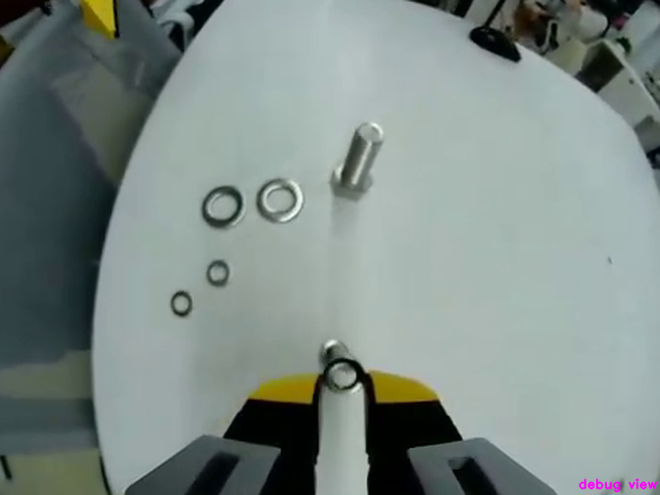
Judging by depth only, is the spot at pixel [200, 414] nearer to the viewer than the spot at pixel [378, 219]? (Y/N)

Y.

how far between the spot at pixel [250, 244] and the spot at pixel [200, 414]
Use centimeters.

13.3cm.

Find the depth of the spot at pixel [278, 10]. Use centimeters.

30.7cm.

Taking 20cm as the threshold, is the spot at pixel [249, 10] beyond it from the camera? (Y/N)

Y.

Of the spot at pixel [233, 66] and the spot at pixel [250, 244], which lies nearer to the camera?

The spot at pixel [250, 244].

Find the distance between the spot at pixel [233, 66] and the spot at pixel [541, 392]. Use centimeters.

46.9cm.

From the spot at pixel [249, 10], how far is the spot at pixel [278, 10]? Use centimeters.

4.6cm.

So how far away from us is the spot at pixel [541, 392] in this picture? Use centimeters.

19.4cm.

